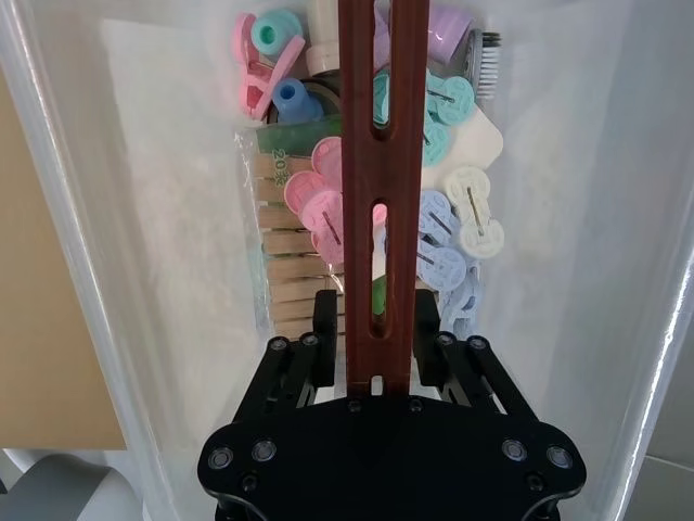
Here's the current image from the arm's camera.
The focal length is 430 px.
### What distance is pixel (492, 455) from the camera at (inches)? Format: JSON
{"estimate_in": 4.3}

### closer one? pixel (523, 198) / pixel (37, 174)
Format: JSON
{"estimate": "pixel (523, 198)"}

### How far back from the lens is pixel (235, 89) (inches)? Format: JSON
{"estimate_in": 9.8}

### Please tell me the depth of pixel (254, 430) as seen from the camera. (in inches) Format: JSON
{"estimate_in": 4.6}

